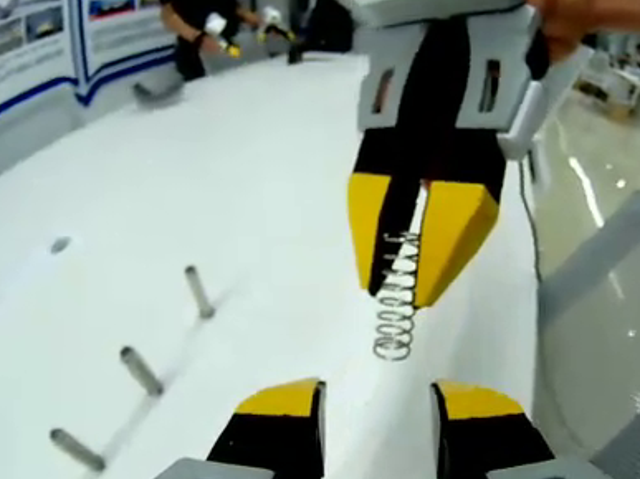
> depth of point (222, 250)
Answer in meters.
0.403 meters
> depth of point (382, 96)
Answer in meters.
0.145 meters
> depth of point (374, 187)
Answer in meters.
0.134 meters
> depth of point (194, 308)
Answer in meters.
0.332 meters
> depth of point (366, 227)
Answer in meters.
0.135 meters
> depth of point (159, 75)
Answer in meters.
2.190 meters
